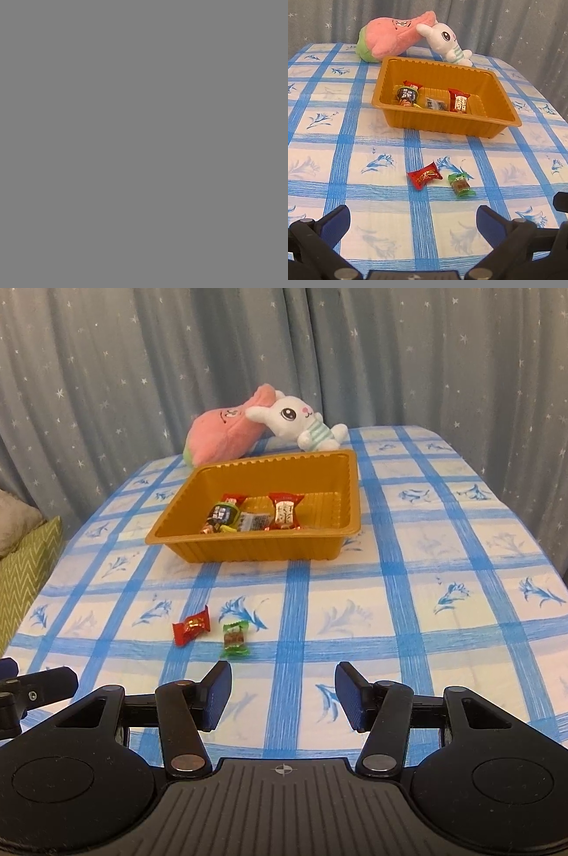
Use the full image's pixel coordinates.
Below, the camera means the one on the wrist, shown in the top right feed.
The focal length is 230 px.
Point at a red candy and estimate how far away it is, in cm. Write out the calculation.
Position in the image: (424, 175)
Opposite edges: (411, 182), (438, 170)
Size in the image = √((438 − 411)² + (182 − 170)²) = 30 px
Real size ≈ 4.5 cm
Distance = focal length × real size ÷ size in the image = 230 × 4.5 ÷ 30 = 34.5 cm
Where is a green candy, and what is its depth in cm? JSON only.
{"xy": [460, 184], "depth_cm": 33.2}
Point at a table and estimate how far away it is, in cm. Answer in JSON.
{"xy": [303, 155], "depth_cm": 34.7}
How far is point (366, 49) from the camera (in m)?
0.59
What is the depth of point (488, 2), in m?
0.75
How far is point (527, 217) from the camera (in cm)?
31.6
